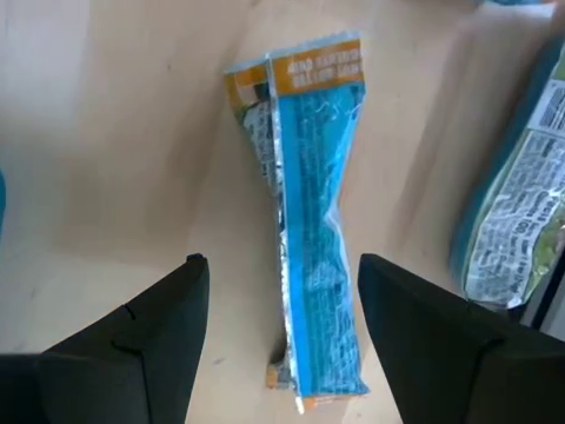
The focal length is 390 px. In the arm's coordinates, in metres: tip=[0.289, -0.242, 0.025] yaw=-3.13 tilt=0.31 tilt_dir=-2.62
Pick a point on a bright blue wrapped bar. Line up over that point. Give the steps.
Bright blue wrapped bar: at (311, 224)
Where the gripper would land: (281, 265)
Gap right in the image ≈ 0.008 m
Gap up in the image ≈ 0.013 m
Image right, in the arm's axes = (cos(yaw), sin(yaw)) = (cos(-3.13), sin(-3.13)) = (-1.000, -0.012)
Image up, in the arm's axes = (-sin(yaw), cos(yaw)) = (0.012, -1.000)
Move = gap right × image right + gap up × image up = 0.008 × (-1.000, -0.012) + 0.013 × (0.012, -1.000) = (-0.008, -0.013) m
New position = tip + move = (0.289, -0.242) + (-0.008, -0.013) = (0.281, -0.255) m
Length of the move = √((-0.008)² + (-0.013)²) = 0.015 m
Lined up already (within 0.02 m)? 0.015 < 0.02, so yes
